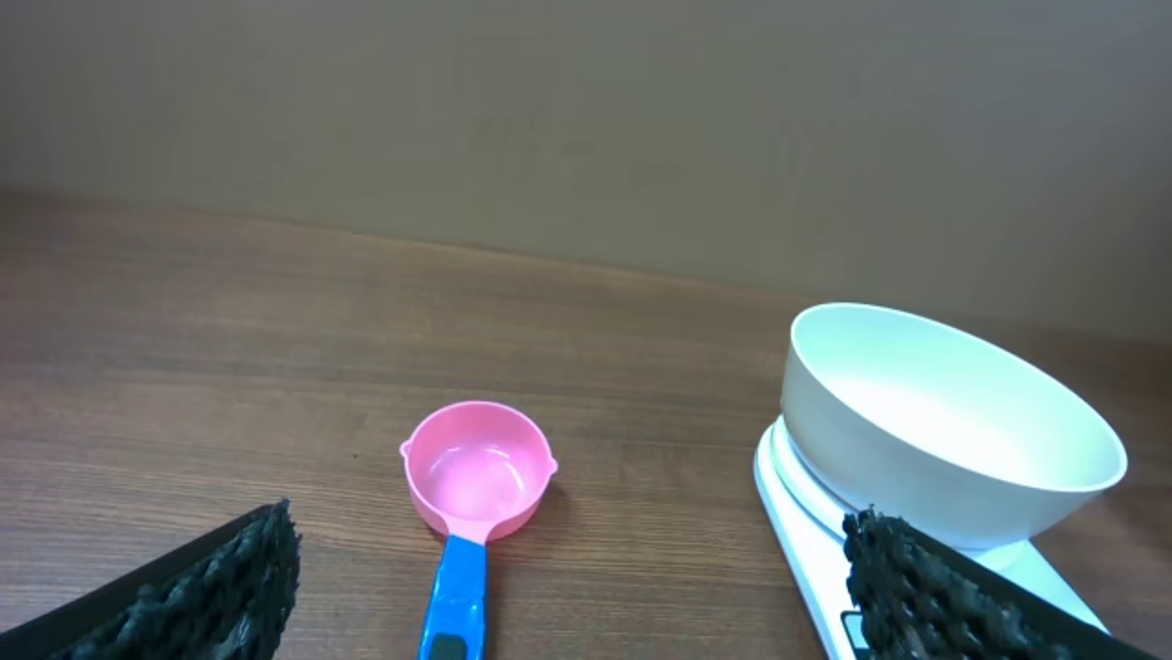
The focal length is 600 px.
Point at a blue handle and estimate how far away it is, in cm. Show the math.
Location: (453, 624)
Opposite edges: (432, 596), (484, 606)
Apparent size = sqrt((484 - 432)^2 + (606 - 596)^2) = 53 px
Actual size ≈ 2.2 cm
Distance = focal length * actual size / apparent size = 600 * 2.2 / 53 = 24.9 cm
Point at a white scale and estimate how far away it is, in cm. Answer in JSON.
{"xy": [808, 512], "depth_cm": 32.4}
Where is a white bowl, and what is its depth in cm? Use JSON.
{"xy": [929, 429], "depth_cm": 38.4}
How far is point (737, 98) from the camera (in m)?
0.556
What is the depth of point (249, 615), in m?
0.083
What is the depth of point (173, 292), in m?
0.443
